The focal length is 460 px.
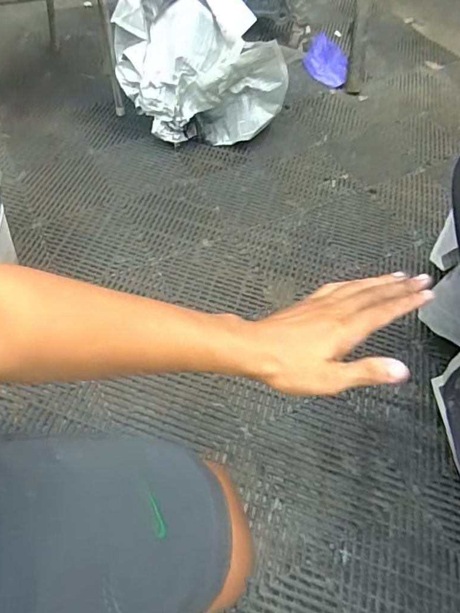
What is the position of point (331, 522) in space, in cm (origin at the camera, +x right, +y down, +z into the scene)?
(15.2, 32.7, 77.4)

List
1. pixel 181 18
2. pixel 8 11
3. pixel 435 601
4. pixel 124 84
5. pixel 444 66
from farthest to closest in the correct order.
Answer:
pixel 444 66
pixel 8 11
pixel 124 84
pixel 181 18
pixel 435 601

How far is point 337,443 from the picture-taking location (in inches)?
33.17

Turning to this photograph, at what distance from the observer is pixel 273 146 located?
1237 millimetres

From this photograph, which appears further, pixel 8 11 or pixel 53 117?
pixel 8 11

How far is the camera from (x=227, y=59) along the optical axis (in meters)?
1.00

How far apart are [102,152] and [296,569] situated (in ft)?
3.21

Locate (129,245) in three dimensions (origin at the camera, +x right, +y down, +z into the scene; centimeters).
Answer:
(-22.6, -14.0, 99.1)

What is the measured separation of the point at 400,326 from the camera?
3.226 feet

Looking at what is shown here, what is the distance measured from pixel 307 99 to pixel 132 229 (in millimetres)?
751

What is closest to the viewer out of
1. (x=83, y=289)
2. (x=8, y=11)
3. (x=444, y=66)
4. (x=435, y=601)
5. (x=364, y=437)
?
(x=83, y=289)

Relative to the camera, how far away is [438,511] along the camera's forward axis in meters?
0.81

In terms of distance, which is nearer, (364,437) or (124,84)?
(364,437)

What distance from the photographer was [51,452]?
0.42 meters

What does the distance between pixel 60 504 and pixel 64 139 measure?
1.03m

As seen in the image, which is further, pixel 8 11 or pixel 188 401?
pixel 8 11

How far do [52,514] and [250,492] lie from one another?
17.54 inches

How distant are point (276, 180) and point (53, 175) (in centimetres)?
56.6

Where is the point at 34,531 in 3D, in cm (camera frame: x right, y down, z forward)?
(-16.1, 18.0, 38.3)

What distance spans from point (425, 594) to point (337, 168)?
0.92 meters

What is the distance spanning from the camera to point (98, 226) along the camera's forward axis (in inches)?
39.29

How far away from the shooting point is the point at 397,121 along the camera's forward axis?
136.3 cm

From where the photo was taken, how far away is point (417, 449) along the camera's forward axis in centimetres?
86.2
